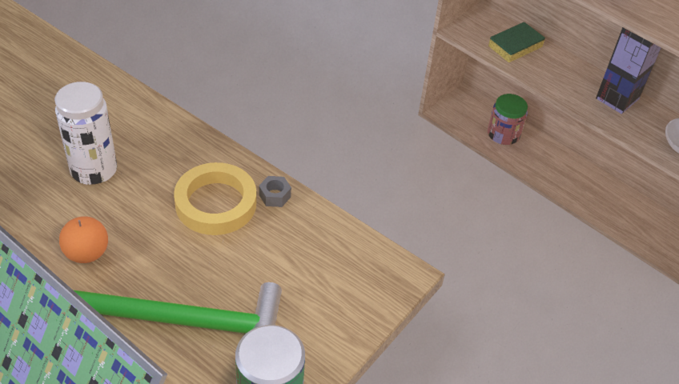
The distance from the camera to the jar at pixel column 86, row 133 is 114.2 cm.
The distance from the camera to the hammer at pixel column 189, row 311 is 106.4 cm.
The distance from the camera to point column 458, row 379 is 183.6 cm.
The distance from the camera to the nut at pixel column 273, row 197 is 120.0 cm.
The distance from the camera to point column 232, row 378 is 103.6 cm.
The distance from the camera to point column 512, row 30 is 212.3 cm.
